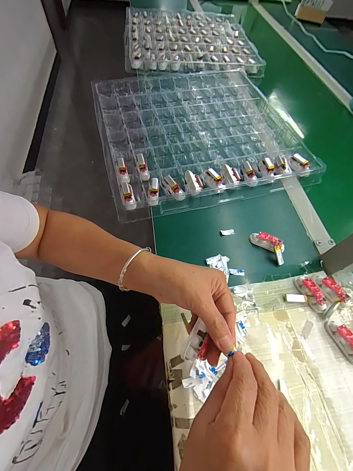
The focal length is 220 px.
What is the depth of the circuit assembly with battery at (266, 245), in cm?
39.7
